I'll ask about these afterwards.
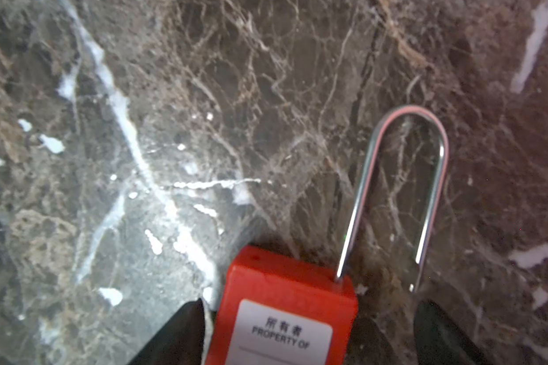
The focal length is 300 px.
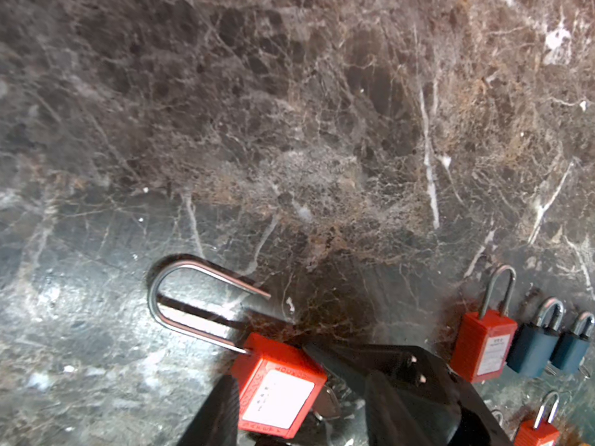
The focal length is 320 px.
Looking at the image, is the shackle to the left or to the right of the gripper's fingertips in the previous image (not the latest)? right
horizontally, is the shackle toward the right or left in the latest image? left
